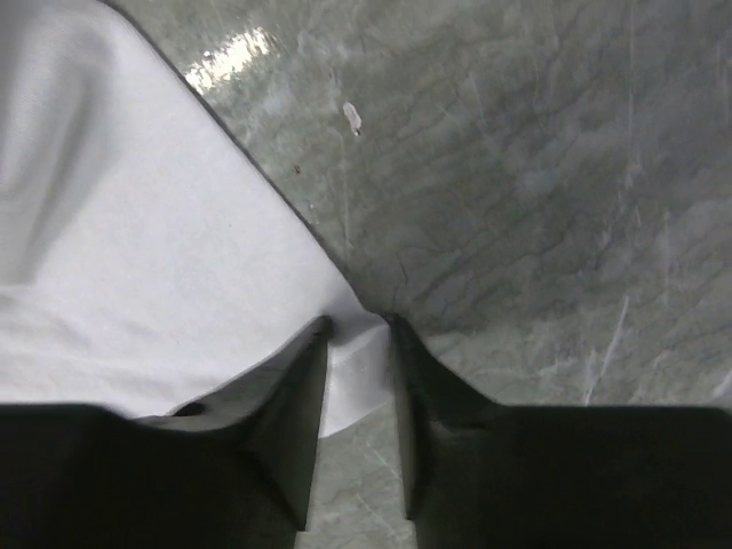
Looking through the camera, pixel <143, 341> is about 16 centimetres away.
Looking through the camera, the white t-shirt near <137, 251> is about 14 centimetres away.
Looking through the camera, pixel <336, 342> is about 15 centimetres away.
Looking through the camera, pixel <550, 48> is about 11 centimetres away.
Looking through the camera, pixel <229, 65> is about 11 centimetres away.
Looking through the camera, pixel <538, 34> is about 11 centimetres away.
